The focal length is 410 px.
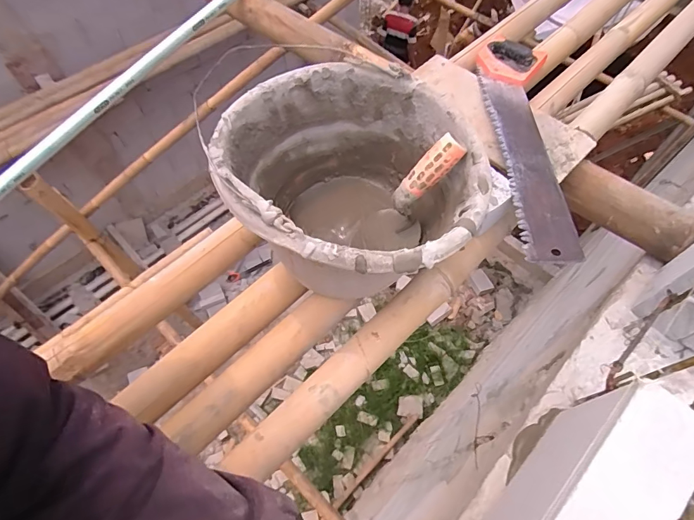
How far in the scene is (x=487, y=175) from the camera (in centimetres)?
42.3

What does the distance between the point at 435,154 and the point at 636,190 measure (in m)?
0.440

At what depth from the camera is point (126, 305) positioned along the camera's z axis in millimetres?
555

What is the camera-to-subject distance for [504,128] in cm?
64.8

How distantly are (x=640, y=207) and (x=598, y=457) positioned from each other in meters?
0.460

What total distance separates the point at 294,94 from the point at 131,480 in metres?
0.411

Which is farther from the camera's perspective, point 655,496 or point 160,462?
point 655,496

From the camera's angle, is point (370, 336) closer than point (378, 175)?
Yes

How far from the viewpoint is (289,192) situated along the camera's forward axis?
58.2 centimetres

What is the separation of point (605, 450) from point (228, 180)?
42.7cm

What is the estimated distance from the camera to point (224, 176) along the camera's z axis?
386 mm

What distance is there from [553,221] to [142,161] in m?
2.323

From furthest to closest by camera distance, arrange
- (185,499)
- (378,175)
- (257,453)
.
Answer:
1. (378,175)
2. (257,453)
3. (185,499)

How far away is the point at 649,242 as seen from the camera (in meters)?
0.674

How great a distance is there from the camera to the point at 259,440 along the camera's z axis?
46.8cm

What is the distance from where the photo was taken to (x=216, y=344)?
0.533m

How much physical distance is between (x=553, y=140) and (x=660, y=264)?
27.9cm

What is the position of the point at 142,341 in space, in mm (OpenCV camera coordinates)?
(-430, 172, 868)

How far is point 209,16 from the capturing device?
1012 mm

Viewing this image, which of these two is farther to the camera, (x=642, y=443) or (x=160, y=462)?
(x=642, y=443)

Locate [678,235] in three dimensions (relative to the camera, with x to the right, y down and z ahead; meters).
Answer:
(0.514, -0.038, 0.641)

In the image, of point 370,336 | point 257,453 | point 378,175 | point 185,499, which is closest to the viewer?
point 185,499

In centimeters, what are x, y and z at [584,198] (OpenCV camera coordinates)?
(40.4, -10.5, 70.2)
